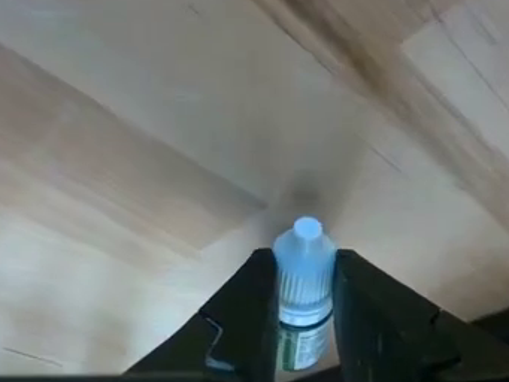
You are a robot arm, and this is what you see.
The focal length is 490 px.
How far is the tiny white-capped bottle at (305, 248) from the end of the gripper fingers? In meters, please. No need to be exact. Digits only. 0.01
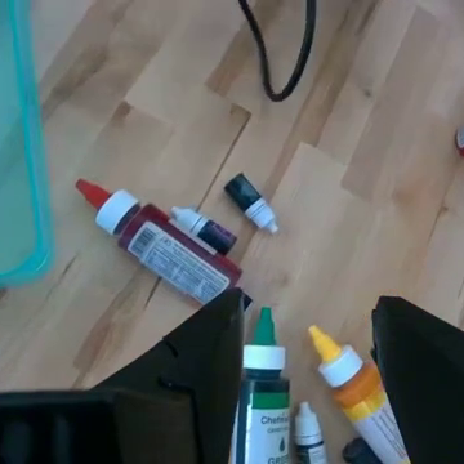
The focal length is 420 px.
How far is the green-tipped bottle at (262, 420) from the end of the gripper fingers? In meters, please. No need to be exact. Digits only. 0.17
